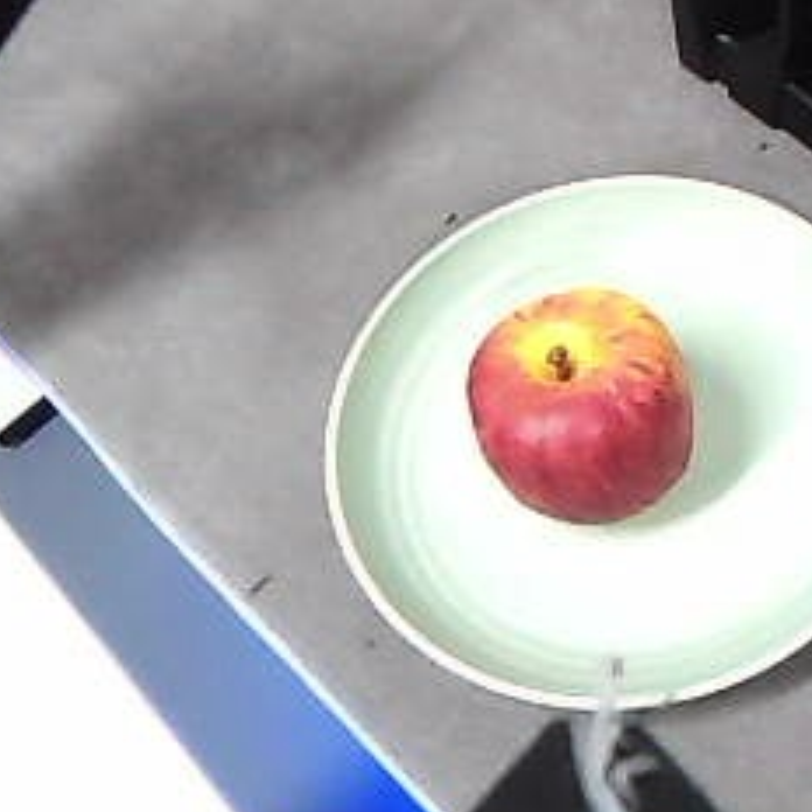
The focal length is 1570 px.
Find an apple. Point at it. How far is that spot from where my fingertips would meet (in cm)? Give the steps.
Where the fingertips would meet: at (597, 761), depth ≈ 13.4 cm
Apple: at (579, 404), depth ≈ 47.7 cm
Forward = object depth − fingertip depth = 47.7 − 13.4 = 34.3 cm
Right of the fingertips ≈ -0.6 cm
Down from the fingertips ≈ -4.2 cm
Straight-line distance = √(forward² + right² + down²) = √(34.3² + (-0.6)² + (-4.2)²) = 34.6 cm
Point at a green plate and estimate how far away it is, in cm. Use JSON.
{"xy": [799, 481], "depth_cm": 52.7}
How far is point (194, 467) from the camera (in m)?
0.563
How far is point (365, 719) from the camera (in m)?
0.515
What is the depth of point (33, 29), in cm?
66.6
